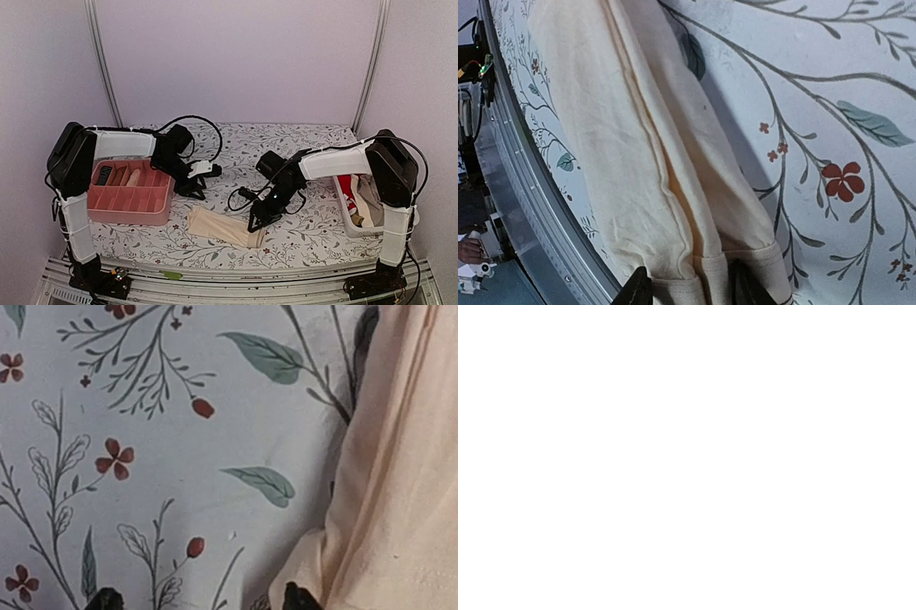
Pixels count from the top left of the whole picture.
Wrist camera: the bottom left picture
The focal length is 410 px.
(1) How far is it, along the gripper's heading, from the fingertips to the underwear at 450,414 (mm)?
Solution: About 45mm
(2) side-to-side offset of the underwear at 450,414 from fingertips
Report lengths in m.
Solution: Right by 0.082m
